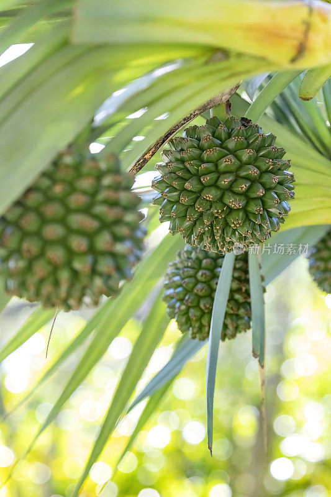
| distance camera to the green pandanus fruit seen at (224, 185) | 86.2 cm |
| camera range to point (106, 64) | 63.8 cm |
| foreground pick, point (130, 36) vs point (324, 205) | Point (130, 36) |
| point (325, 192) camera distance | 97.4 cm |
